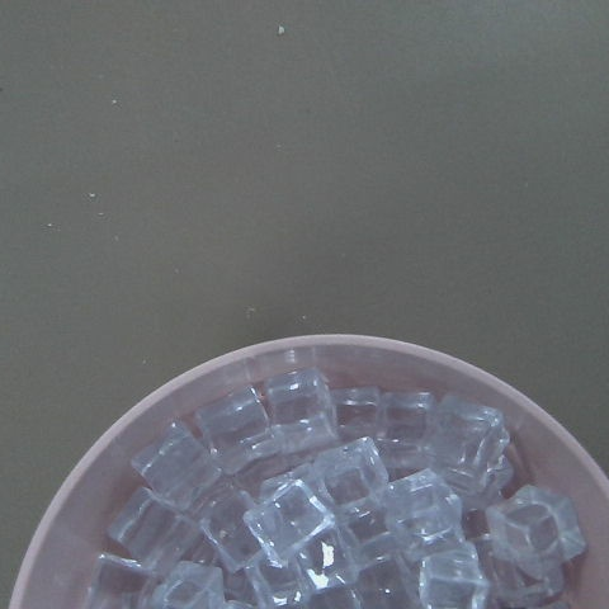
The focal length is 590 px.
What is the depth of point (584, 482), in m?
0.189
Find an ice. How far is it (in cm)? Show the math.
Position in the image: (176, 466)
Edge pixels: (156, 443), (201, 494)
Span in the image = √((201 - 156)² + (494 - 443)²) = 68 px
True span ≈ 2.6 cm
Distance from the camera = focal length · true span / span in the image = 590 · 2.6 / 68 = 22.6 cm
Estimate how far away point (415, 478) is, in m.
0.213
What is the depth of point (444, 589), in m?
0.208
